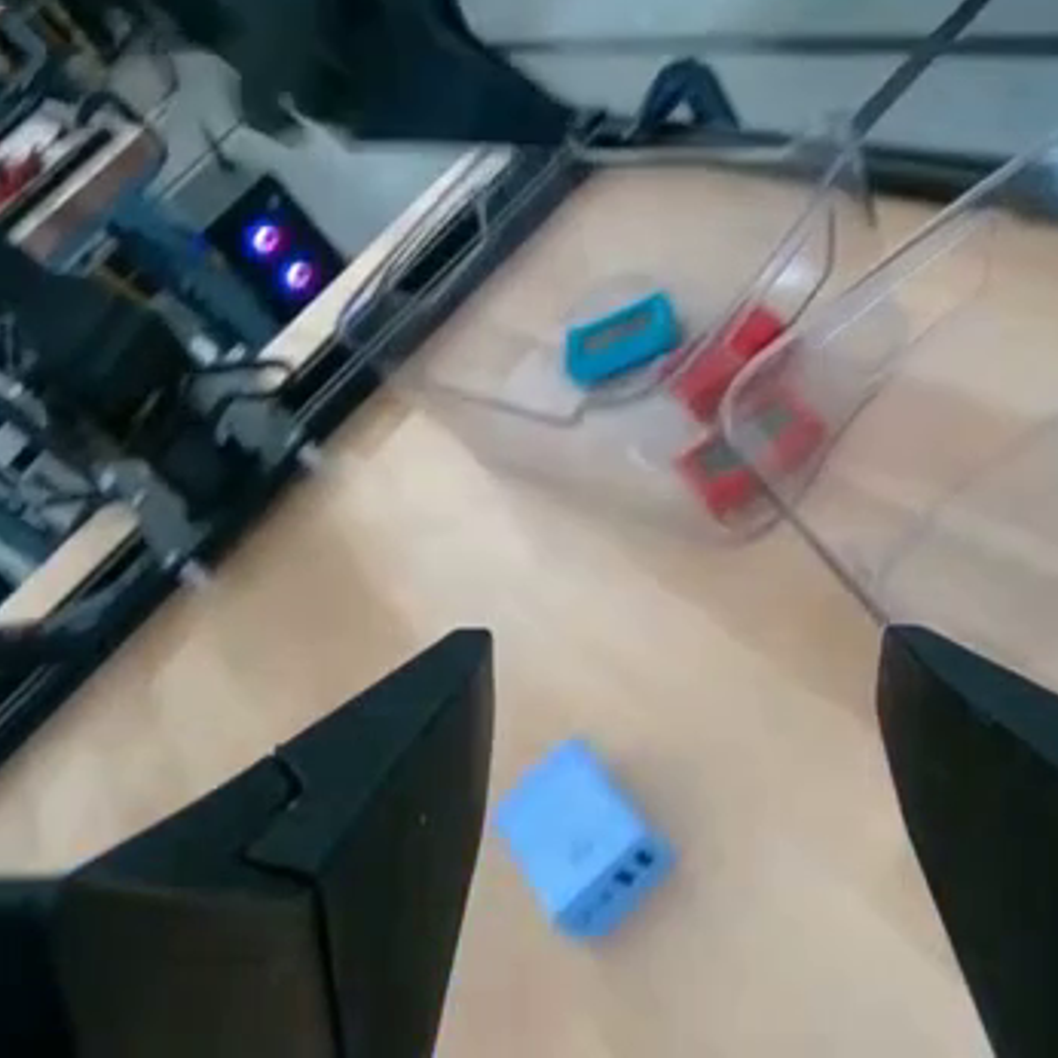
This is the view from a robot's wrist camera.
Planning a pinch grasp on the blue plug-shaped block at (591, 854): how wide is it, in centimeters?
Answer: 6.3
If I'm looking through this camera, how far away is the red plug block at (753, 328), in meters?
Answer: 0.494
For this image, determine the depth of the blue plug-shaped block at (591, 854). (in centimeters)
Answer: 35.2
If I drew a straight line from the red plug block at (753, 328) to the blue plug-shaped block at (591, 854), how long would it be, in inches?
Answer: 10.5
